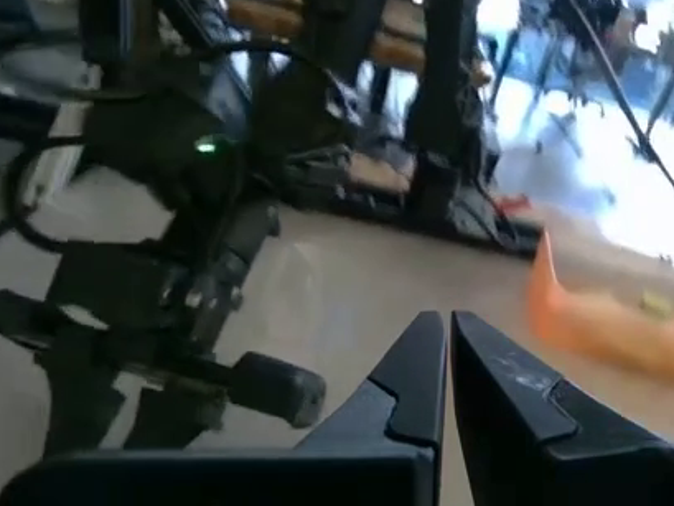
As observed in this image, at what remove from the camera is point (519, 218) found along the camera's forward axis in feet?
2.069

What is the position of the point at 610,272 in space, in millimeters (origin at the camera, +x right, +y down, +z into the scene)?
(296, 21, 548)

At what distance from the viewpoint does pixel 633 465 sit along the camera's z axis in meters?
0.038

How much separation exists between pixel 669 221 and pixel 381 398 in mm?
3339

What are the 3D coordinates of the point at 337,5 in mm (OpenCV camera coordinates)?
(1, -154, 335)

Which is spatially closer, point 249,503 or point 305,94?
point 249,503

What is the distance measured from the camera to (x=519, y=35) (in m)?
3.689

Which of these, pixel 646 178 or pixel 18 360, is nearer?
pixel 18 360

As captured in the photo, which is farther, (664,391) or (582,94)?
(582,94)

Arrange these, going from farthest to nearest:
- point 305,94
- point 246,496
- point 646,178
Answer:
point 646,178 → point 305,94 → point 246,496

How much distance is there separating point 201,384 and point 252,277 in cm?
23.0

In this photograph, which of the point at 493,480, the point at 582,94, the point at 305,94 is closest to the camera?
the point at 493,480

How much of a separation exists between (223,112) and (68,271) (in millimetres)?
100

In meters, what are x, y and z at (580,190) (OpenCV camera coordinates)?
(1.431, -0.369, 2.993)

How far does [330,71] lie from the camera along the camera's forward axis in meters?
0.336

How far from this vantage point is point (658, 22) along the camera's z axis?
3.549m

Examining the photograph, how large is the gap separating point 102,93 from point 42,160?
32.2cm

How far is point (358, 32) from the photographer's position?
1.109 feet

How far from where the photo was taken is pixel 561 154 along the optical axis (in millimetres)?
3439

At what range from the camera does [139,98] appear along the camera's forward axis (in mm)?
258

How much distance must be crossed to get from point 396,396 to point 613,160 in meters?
3.975

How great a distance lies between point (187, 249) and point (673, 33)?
4.380m

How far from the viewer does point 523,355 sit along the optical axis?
0.267 feet
